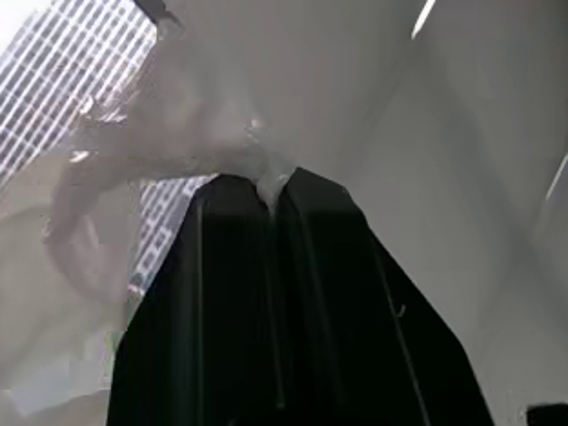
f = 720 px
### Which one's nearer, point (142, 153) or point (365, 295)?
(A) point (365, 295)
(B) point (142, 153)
A

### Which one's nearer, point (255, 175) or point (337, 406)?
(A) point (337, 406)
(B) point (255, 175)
A

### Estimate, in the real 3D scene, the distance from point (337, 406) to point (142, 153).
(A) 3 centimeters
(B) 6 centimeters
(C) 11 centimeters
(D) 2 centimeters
B

